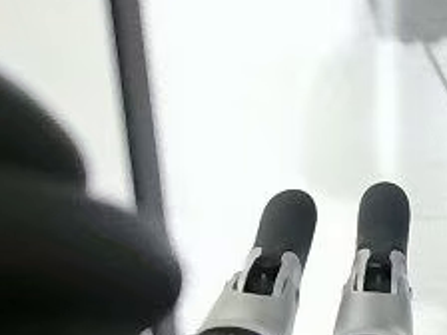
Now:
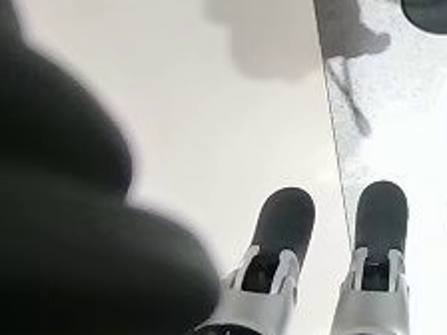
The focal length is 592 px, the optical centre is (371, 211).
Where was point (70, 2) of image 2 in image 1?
out of view
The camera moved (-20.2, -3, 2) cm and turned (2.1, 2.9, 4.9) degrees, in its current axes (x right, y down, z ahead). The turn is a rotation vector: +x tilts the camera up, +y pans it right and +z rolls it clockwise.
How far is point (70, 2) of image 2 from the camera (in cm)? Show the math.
Same point in image 1: out of view, so can't triangulate
Estimated depth ≈ 19.3 cm
